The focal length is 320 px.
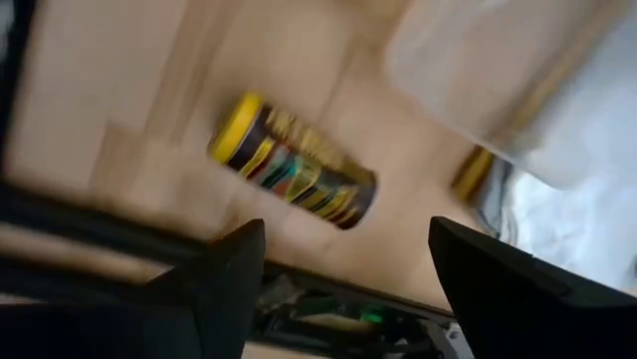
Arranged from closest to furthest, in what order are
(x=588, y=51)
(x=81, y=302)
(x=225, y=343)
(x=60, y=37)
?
1. (x=225, y=343)
2. (x=60, y=37)
3. (x=81, y=302)
4. (x=588, y=51)

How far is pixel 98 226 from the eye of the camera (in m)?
0.221

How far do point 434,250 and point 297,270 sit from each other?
0.189 m

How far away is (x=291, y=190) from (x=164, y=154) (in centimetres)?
9.4

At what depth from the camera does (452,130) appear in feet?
0.867

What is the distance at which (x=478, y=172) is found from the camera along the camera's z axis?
0.268 m

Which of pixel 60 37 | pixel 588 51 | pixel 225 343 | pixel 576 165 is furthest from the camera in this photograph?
pixel 576 165

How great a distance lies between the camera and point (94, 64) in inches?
7.64

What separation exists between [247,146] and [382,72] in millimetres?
116

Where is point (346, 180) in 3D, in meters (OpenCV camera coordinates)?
(0.019, 0.000, 0.211)

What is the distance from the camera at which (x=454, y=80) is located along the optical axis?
0.815ft

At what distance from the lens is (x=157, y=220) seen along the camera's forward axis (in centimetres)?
23.8

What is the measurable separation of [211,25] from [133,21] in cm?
4.4

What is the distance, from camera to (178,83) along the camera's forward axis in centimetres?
20.8

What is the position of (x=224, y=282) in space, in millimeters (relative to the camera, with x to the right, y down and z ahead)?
(-20, 22, 70)

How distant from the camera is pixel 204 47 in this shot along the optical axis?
204 mm

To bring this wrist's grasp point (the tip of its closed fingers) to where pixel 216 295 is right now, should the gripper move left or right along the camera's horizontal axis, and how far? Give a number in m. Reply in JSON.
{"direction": "left", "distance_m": 0.031}

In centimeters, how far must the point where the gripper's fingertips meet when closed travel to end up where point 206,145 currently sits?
15.2

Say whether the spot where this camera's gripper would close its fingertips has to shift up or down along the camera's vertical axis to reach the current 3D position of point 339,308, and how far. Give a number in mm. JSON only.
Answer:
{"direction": "down", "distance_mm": 92}

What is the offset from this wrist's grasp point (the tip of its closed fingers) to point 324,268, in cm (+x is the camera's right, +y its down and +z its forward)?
(-0.5, 6.0, 17.8)

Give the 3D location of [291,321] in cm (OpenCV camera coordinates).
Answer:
(-2.3, 11.8, 27.0)

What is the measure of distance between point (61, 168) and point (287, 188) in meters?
0.151

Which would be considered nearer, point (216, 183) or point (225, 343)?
point (225, 343)

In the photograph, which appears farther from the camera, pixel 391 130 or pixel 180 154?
pixel 391 130

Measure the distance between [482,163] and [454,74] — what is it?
77 millimetres

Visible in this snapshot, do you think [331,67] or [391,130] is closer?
[331,67]

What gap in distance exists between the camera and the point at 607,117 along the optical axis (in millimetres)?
284
